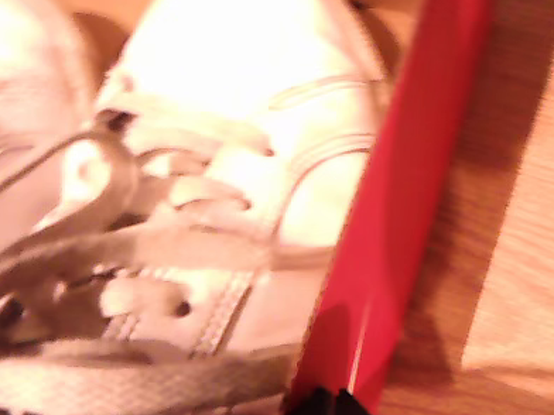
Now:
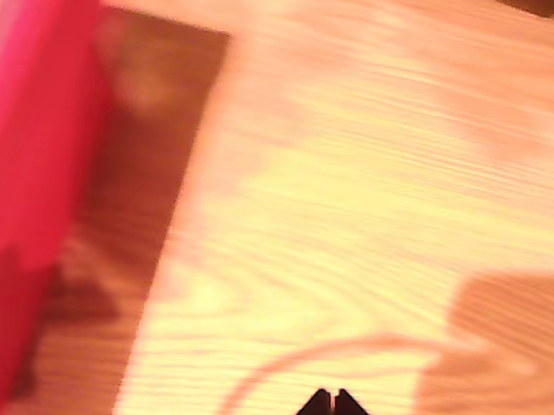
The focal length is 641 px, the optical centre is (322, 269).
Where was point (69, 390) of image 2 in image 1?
out of view
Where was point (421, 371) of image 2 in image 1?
out of view
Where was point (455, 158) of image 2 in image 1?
out of view
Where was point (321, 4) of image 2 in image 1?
out of view
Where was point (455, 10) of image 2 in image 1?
out of view
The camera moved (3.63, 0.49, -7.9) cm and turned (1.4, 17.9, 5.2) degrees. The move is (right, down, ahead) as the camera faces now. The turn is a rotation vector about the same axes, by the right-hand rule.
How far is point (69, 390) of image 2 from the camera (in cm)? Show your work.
Match in image 1: out of view, so can't triangulate
Depth by eye ≈ 26.6 cm
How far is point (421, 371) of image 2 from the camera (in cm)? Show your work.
Match in image 1: out of view, so can't triangulate
Depth by eye ≈ 27.8 cm
